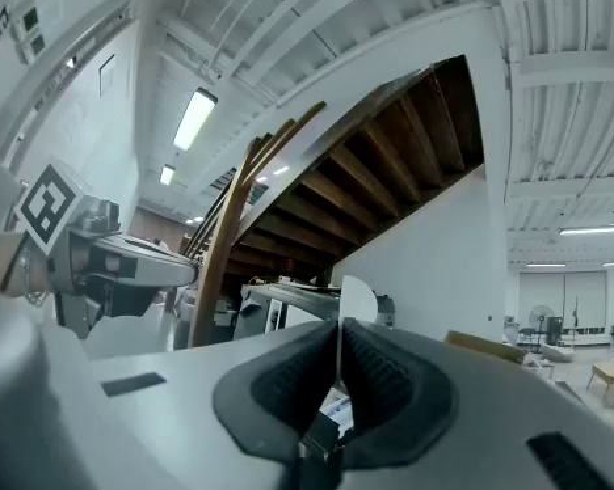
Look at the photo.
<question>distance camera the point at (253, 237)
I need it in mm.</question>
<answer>1875mm</answer>
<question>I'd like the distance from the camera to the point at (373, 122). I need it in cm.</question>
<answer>112.1cm</answer>
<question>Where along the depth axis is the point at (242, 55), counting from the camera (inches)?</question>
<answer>37.5in</answer>
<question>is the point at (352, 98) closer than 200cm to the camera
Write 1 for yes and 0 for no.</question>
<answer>1</answer>
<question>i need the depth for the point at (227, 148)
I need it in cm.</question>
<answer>238.9cm</answer>
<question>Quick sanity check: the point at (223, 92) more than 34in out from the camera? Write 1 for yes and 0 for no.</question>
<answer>1</answer>
